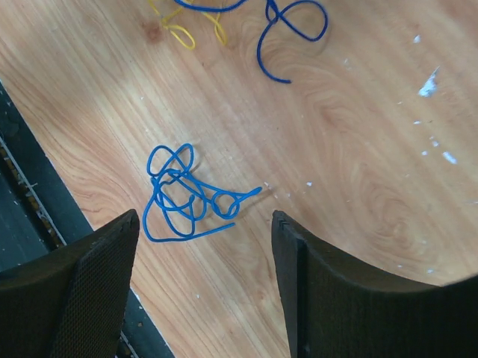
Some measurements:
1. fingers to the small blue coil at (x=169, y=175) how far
7.3 cm
